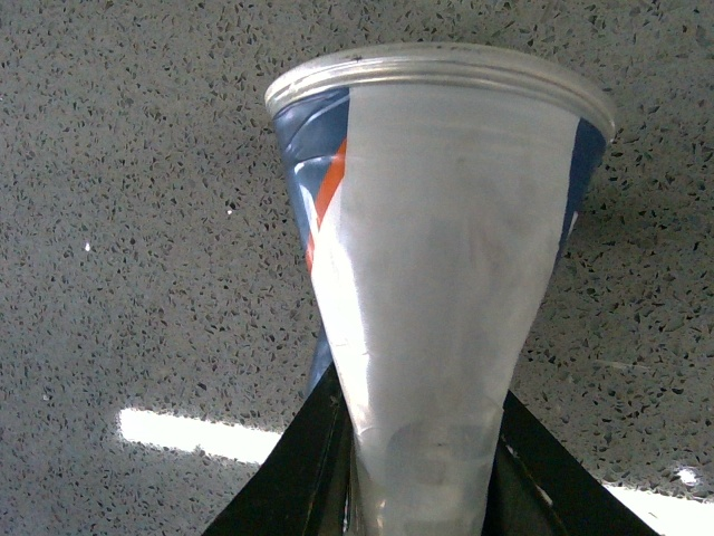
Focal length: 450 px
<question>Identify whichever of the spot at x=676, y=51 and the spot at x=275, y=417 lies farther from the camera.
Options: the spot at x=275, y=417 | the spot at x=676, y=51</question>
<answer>the spot at x=275, y=417</answer>
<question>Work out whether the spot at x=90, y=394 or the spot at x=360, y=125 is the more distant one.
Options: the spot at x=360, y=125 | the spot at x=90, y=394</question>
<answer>the spot at x=90, y=394</answer>
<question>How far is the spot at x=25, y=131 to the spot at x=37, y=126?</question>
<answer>0.008 meters</answer>
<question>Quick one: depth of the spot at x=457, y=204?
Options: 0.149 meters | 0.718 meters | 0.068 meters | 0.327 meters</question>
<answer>0.068 meters</answer>
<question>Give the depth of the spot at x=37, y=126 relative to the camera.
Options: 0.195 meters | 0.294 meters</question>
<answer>0.195 meters</answer>
